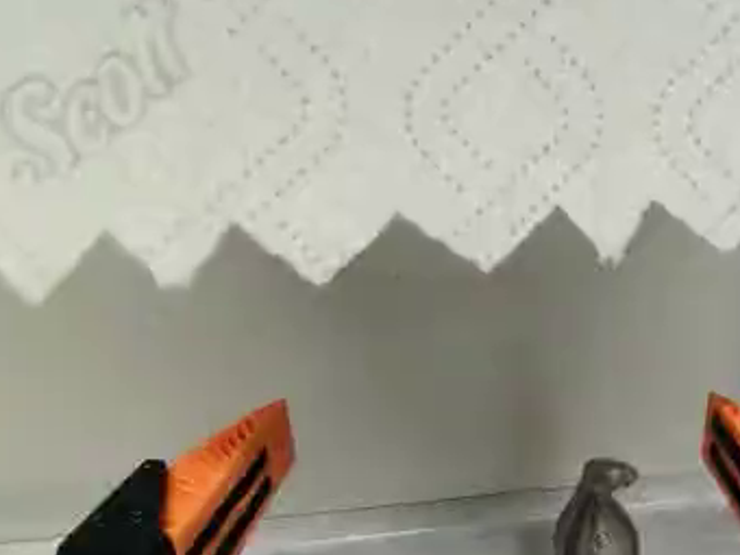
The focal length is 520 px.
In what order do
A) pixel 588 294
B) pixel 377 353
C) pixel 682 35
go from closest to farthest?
pixel 682 35, pixel 588 294, pixel 377 353

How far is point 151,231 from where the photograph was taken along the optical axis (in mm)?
84

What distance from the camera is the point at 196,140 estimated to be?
0.08m

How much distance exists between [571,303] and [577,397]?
3.19 inches

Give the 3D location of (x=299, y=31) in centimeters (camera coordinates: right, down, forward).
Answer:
(-1.0, -3.6, 8.1)

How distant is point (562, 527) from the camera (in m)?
0.27

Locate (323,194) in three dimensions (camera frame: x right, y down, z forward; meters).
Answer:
(-0.006, -0.012, 0.081)

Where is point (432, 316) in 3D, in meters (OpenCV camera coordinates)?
(0.040, 0.025, 0.330)

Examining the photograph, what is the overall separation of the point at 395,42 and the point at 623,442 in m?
0.38

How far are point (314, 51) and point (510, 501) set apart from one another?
398 millimetres

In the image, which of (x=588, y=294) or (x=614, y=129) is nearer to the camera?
(x=614, y=129)

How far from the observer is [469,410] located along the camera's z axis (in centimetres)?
36.5

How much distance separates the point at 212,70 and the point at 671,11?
70mm

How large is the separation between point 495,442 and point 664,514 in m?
0.15

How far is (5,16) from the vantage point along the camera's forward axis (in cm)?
8.7

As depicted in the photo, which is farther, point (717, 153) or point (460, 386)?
point (460, 386)

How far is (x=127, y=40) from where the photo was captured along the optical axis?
85 mm

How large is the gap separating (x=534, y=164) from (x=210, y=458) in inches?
4.77

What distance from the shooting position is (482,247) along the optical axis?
3.07 inches

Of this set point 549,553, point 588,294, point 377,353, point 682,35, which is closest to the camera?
point 682,35

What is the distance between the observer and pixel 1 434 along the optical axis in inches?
15.99

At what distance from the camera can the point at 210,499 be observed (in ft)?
0.46

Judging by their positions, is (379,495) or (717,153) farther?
(379,495)
